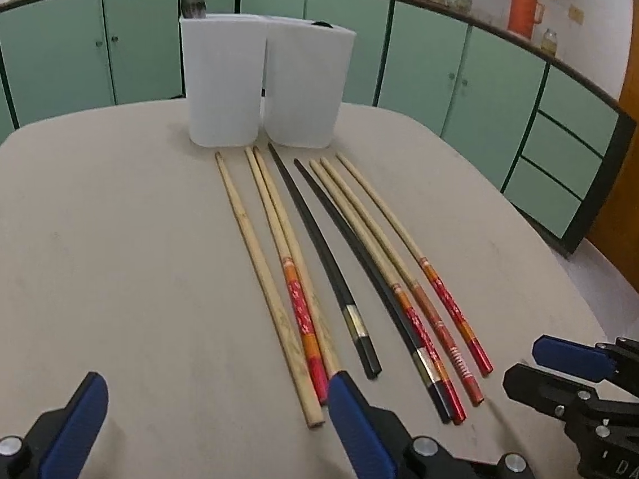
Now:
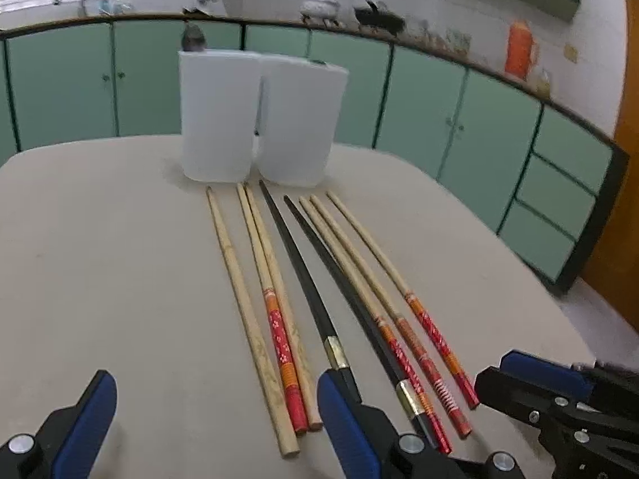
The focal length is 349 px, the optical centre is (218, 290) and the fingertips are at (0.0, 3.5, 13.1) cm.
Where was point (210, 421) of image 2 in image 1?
[237, 396]
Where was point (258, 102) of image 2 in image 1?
[264, 64]
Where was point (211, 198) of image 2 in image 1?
[221, 165]
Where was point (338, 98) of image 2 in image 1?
[345, 59]
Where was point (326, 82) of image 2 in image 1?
[334, 44]
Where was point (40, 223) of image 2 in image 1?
[49, 202]
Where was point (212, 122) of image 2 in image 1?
[219, 86]
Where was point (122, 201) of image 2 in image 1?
[131, 173]
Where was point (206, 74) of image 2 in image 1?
[210, 39]
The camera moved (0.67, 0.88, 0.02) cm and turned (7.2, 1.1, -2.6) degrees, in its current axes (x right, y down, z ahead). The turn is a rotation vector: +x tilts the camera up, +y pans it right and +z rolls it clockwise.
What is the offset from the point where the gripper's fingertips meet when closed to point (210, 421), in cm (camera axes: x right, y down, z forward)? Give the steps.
In image 1: (237, 396)
Lens distortion: too large to triangulate
Depth by eye: about 13.9 cm
Right of the camera: about -0.3 cm
Down from the camera: about 5.5 cm
Offset = (right, down, depth) - fingertips = (-0.3, 5.5, 13.9) - (0.0, 3.5, 13.1) = (-0.3, 2.0, 0.8) cm
If I closed now, would that point be between the fingertips? no
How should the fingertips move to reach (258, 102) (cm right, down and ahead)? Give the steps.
In image 1: (264, 64)
Lens distortion: too large to triangulate
Depth by eye: about 26.8 cm
Right of the camera: about 3.4 cm
Down from the camera: about -16.2 cm
Offset = (right, down, depth) - fingertips = (3.4, -16.2, 26.8) - (0.0, 3.5, 13.1) = (3.4, -19.7, 13.7) cm
If I closed now, would that point be between the fingertips? no
